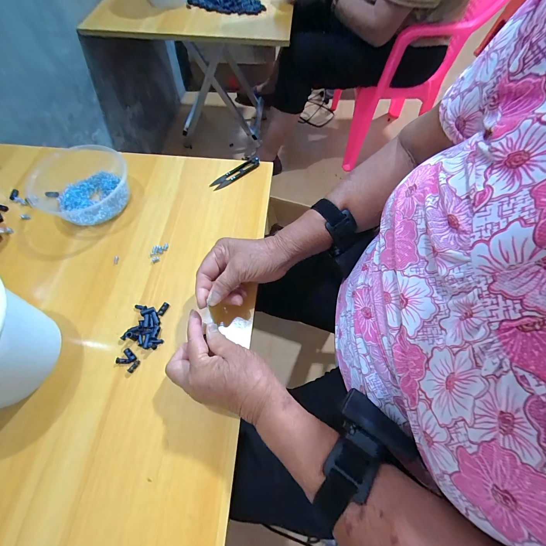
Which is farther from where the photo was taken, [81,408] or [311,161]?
[311,161]

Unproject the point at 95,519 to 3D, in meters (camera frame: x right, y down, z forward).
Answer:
(-0.184, 0.255, 0.273)

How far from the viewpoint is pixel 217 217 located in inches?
18.13

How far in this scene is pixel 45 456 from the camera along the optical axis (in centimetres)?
29.6

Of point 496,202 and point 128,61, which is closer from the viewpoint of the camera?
point 496,202

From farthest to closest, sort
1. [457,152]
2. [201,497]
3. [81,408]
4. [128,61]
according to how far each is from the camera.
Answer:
[128,61], [81,408], [201,497], [457,152]

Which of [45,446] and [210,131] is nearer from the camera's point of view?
[45,446]

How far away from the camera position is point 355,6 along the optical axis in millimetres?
760

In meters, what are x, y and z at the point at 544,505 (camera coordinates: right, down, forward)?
(0.136, 0.116, 0.132)

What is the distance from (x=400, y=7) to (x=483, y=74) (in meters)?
0.767

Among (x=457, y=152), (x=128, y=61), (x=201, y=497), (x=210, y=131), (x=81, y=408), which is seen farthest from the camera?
(x=210, y=131)

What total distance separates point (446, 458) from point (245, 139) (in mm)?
1347

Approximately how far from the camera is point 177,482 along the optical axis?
289 mm

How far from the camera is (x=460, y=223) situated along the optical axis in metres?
0.181

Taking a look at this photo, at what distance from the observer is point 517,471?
0.139 meters

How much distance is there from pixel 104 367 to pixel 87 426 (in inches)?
2.62

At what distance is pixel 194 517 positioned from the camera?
10.82 inches

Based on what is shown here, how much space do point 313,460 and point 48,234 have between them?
19.72 inches

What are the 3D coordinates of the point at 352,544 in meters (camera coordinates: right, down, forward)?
(0.058, 0.196, 0.190)

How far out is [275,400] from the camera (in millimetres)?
254

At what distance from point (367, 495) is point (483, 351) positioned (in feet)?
0.468

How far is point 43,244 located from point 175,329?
0.268 metres

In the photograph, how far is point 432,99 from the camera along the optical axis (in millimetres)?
1019
